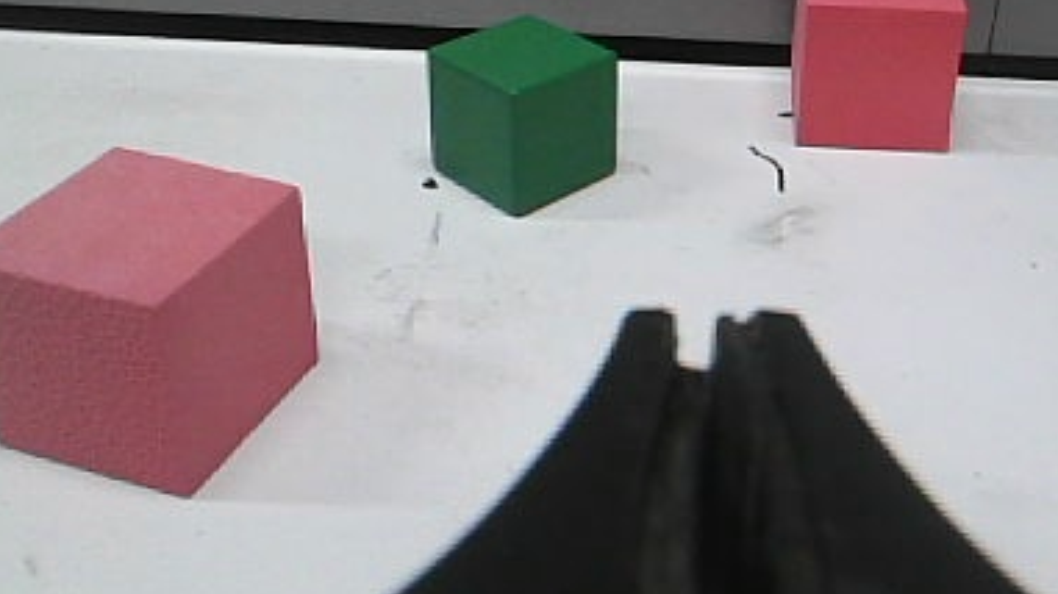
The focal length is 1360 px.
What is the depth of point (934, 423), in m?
0.383
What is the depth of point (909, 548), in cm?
8.0
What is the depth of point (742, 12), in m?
0.577
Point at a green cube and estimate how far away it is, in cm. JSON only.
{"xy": [523, 92], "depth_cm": 44.6}
